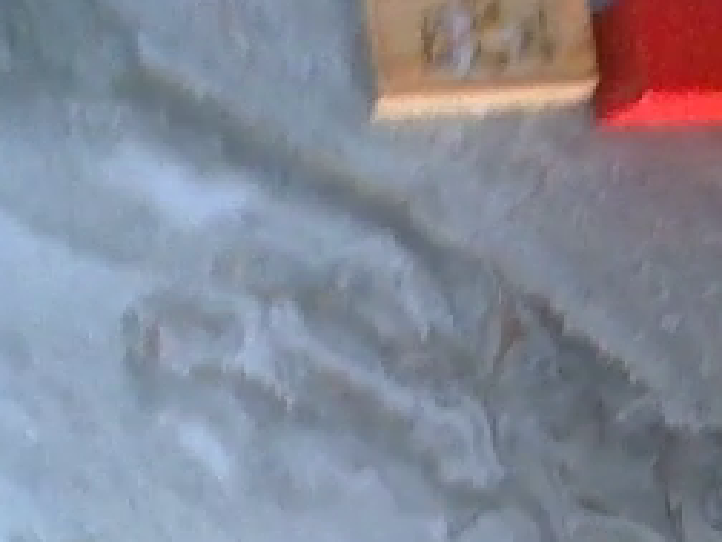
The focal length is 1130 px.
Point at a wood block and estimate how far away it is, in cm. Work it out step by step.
Pixel: (477, 44)
Endpoints: (362, 50), (591, 33)
Span in pixels = sqrt((591 - 362)**2 + (50 - 33)**2) = 230 px
Actual span ~ 6.1 cm
Distance from the camera = focal length * actual span / span in pixels = 1130 * 6.1 / 230 = 30.0 cm
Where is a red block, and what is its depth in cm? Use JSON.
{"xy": [714, 58], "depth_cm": 28.9}
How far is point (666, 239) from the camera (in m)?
0.32
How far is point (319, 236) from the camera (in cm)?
28.7
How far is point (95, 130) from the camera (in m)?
0.27
